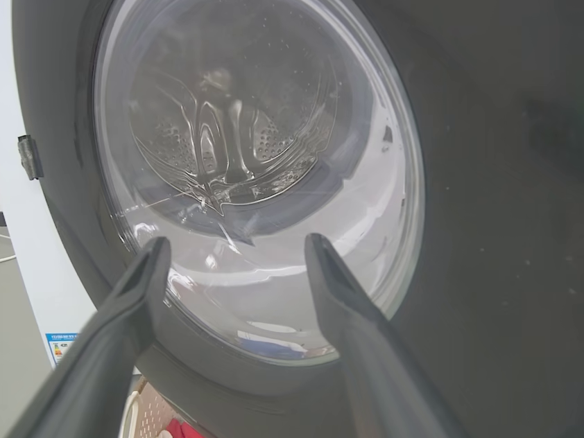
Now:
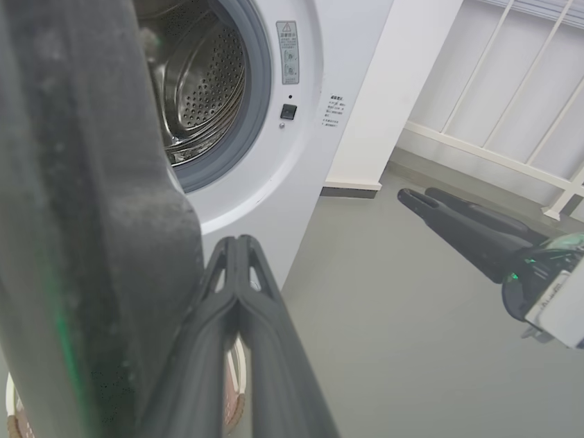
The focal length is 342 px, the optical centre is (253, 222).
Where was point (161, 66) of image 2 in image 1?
[237, 101]
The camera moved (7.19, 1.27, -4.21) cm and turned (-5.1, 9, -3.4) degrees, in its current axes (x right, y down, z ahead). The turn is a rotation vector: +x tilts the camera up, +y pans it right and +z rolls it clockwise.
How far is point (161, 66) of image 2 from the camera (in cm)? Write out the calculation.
Match in image 1: (237, 101)
Lens distortion: small
With the camera's turn undone = (237, 101) rotated by (5.1, -9, 3.4) degrees = (189, 60)
Shift in x = 189 - 161 = 28 px
Pixels from centre = 189 - 253 = -64 px
Depth = (focal length * move right - pixels from centre * move ahead) / shift = (342 * 7.19 - (-64) * (-4.21)) / 28 = (2458.98 - 269.44) / 28 = 2189.54 / 28 = 78.2 cm
